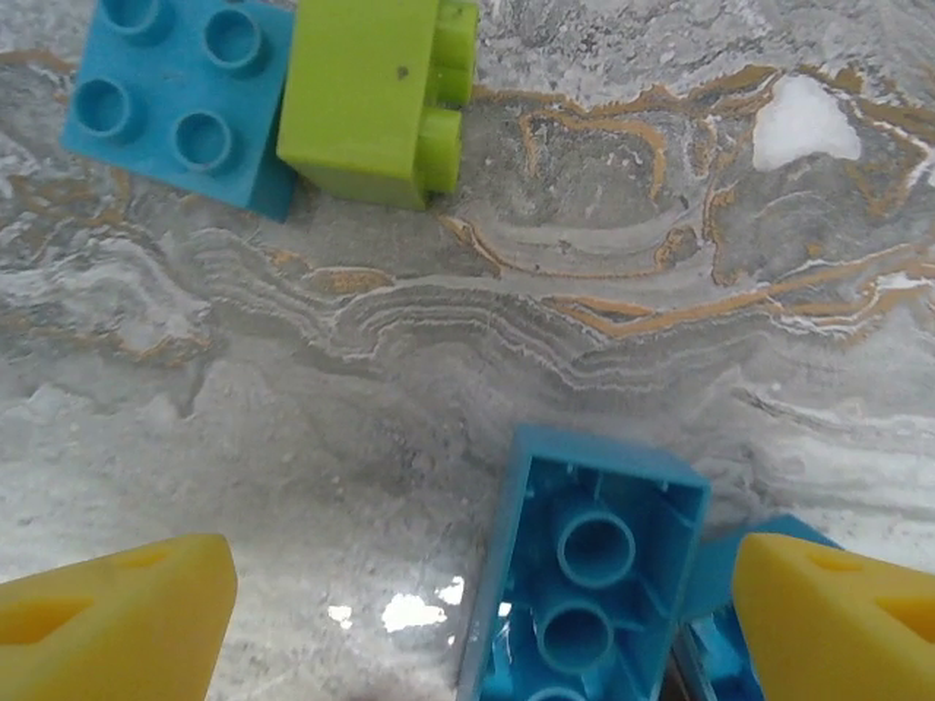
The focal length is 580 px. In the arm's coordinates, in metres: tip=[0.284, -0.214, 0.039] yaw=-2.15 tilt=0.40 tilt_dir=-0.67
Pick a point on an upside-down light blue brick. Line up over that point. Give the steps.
Upside-down light blue brick: at (593, 577)
Spot straight below the gripper: (480, 538)
Offset right in the image ≈ 0.019 m
Offset up in the image ≈ -0.003 m
Image right, in the arm's axes = (cos(yaw), sin(yaw)) = (cos(-2.15), sin(-2.15)) = (-0.547, -0.837)
Image up, in the arm's axes = (-sin(yaw), cos(yaw)) = (0.837, -0.547)
Move = offset right × image right + offset up × image up = 0.019 × (-0.547, -0.837) + (-0.003) × (0.837, -0.547) = (-0.013, -0.014) m
Target = tip + move = (0.284, -0.214) + (-0.013, -0.014) = (0.271, -0.228) m
Length of the move = √((-0.013)² + (-0.014)²) = 0.019 m
Already lined up (within 0.02 m)? 0.019 < 0.02, so yes
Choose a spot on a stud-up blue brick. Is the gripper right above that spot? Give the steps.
Stud-up blue brick: at (183, 95)
Spot straight below the gripper: (480, 538)
Offset right in the image ≈ -0.047 m
Offset up in the image ≈ 0.077 m
Image right, in the arm's axes = (cos(yaw), sin(yaw)) = (cos(-2.15), sin(-2.15)) = (-0.547, -0.837)
Image up, in the arm's axes = (-sin(yaw), cos(yaw)) = (0.837, -0.547)
Move = offset right × image right + offset up × image up = -0.047 × (-0.547, -0.837) + 0.077 × (0.837, -0.547) = (0.090, -0.003) m
Target = tip + move = (0.284, -0.214) + (0.090, -0.003) = (0.374, -0.217) m
Length of the move = √(0.090² + (-0.003)²) = 0.090 m
Lined up (within 0.02 m)? 0.090 ≥ 0.02, so no
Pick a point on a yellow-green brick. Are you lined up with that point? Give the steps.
Yellow-green brick: at (373, 95)
Spot straight below the gripper: (480, 538)
Offset right in the image ≈ -0.015 m
Offset up in the image ≈ 0.072 m
Image right, in the arm's axes = (cos(yaw), sin(yaw)) = (cos(-2.15), sin(-2.15)) = (-0.547, -0.837)
Image up, in the arm's axes = (-sin(yaw), cos(yaw)) = (0.837, -0.547)
Move = offset right × image right + offset up × image up = -0.015 × (-0.547, -0.837) + 0.072 × (0.837, -0.547) = (0.068, -0.027) m
Target = tip + move = (0.284, -0.214) + (0.068, -0.027) = (0.352, -0.241) m
Length of the move = √(0.068² + (-0.027)²) = 0.073 m
Lined up (within 0.02 m)? 0.073 ≥ 0.02, so no
